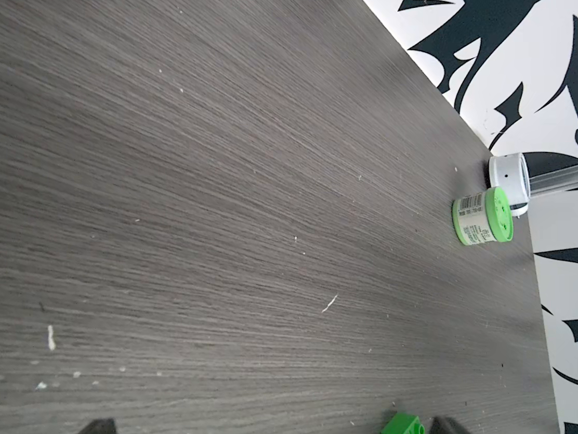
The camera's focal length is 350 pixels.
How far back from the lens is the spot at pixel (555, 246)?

78.5 centimeters

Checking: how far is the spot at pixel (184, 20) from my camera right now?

23.3 centimeters

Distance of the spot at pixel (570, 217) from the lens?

78.7 centimeters

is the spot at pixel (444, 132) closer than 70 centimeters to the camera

yes

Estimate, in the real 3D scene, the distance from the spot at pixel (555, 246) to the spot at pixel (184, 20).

86.3 centimeters

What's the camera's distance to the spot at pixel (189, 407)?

17.5 centimeters

